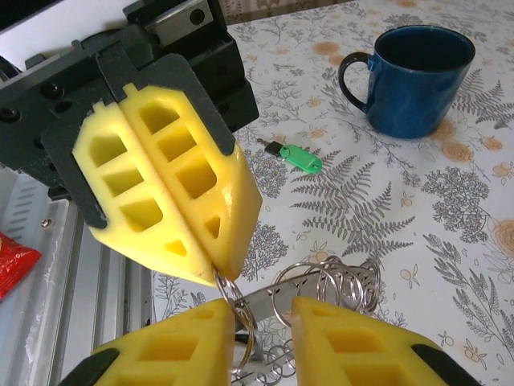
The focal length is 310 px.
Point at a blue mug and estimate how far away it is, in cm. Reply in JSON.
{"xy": [418, 76], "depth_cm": 27.5}
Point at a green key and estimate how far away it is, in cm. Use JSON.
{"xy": [302, 158], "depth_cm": 33.1}
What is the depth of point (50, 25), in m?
0.107
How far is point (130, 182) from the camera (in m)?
0.097
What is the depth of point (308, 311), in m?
0.079
